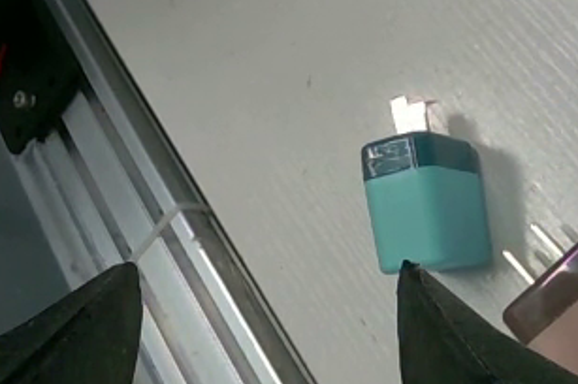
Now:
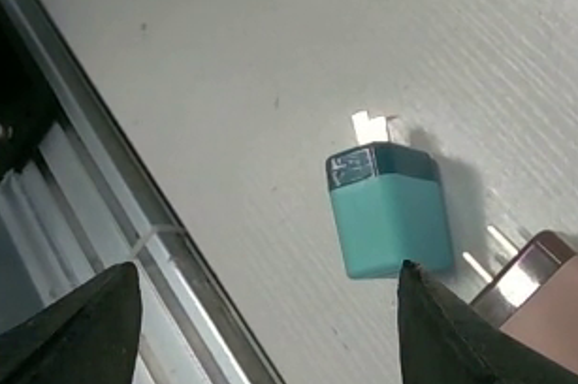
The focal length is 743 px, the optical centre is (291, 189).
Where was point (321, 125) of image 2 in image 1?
[355, 107]
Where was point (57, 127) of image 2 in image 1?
[81, 96]
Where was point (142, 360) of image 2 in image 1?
[161, 344]
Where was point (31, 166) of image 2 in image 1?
[54, 136]
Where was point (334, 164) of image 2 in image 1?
[370, 153]
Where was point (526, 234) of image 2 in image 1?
[571, 233]
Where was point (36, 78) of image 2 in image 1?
[60, 45]
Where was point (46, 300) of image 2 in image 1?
[66, 275]
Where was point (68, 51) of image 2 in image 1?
[93, 18]
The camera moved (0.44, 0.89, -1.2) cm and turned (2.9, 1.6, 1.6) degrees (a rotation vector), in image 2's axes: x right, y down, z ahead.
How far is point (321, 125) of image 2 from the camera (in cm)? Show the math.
In image 1: (355, 107)
Lens distortion: small
Without the rotation = (355, 107) rotated by (-2.9, -1.6, -1.6) degrees = (332, 144)
Disparity in y = 144 − 125 = 19 px
Pixels from centre = 144 − 189 = -45 px
Depth = (focal length × move down − pixels from centre × move ahead) ÷ disparity = (743 × 0.89 − (-45) × (-1.2)) ÷ 19 = (661.27 − 54) ÷ 19 = 607.27 ÷ 19 = 32.0 cm
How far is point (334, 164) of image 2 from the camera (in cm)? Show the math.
In image 1: (370, 153)
Lens distortion: small
Without the rotation = (370, 153) rotated by (-2.9, -1.6, -1.6) degrees = (348, 189)
Disparity in y = 189 − 164 = 25 px
Pixels from centre = 189 − 189 = 0 px
Depth = (focal length × move down − pixels from centre × move ahead) ÷ disparity = (743 × 0.89 − 0 × (-1.2)) ÷ 25 = (661.27 − 0) ÷ 25 = 661.27 ÷ 25 = 26.5 cm
